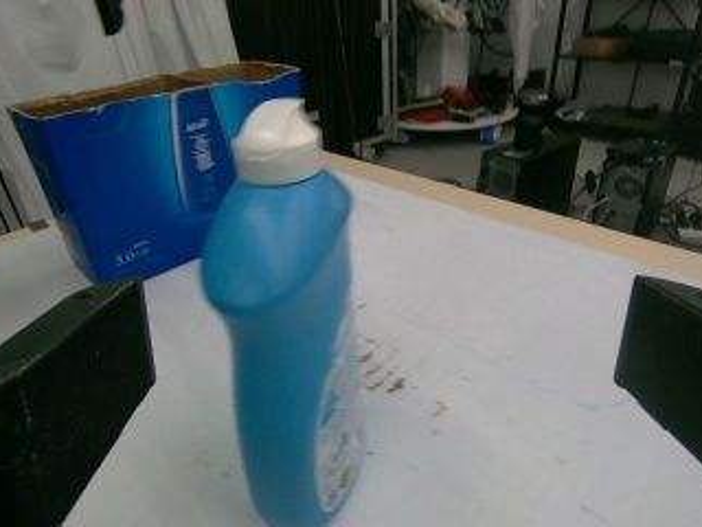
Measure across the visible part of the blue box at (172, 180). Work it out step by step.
Real span ≈ 19.7 cm
Edges: (152, 77), (189, 260)
Span in pixels = √((189 − 152)² + (260 − 77)²) = 187 px
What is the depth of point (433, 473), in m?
0.26
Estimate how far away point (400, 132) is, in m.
2.87
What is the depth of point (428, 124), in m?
2.79
